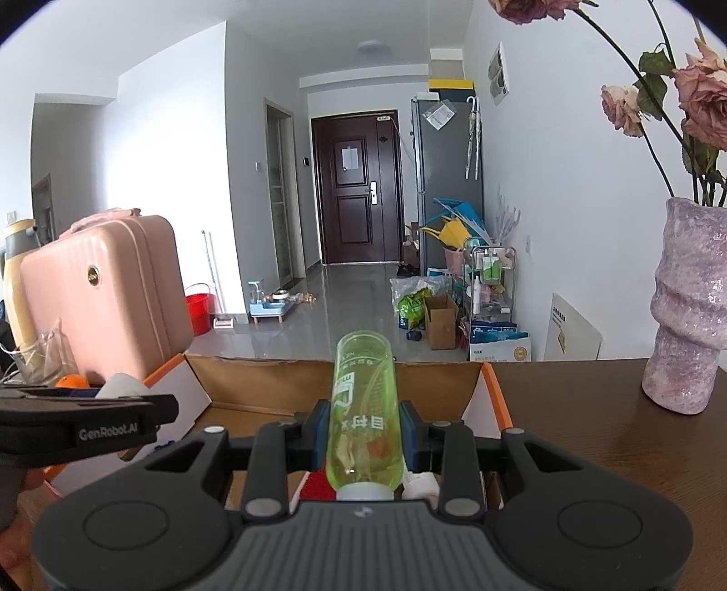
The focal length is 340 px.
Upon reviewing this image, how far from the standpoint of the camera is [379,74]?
10.954 feet

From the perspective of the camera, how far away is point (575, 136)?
83.4 cm

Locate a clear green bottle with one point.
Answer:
(364, 409)

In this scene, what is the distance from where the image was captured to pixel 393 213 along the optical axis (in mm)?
4339

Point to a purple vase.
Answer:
(691, 304)

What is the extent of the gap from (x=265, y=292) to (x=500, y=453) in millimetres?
3195

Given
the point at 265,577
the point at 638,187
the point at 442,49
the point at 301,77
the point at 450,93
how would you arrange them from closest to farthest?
1. the point at 265,577
2. the point at 638,187
3. the point at 450,93
4. the point at 442,49
5. the point at 301,77

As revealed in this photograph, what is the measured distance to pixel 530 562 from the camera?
3.9cm

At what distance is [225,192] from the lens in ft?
7.732

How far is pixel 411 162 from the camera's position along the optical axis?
13.212 feet

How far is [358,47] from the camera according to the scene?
2688mm

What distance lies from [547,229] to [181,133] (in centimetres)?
276.0

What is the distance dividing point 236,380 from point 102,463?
173 mm

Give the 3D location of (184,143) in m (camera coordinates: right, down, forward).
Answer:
(-1.497, -1.537, 2.209)

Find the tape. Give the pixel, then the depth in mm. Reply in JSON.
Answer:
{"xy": [123, 387], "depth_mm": 163}

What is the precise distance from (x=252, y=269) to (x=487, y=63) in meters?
2.542

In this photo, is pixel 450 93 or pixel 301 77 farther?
pixel 301 77

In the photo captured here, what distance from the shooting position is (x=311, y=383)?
0.329 metres

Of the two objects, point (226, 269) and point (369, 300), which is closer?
point (226, 269)

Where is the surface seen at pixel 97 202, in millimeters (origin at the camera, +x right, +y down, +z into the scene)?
(-2750, -1305, 2494)
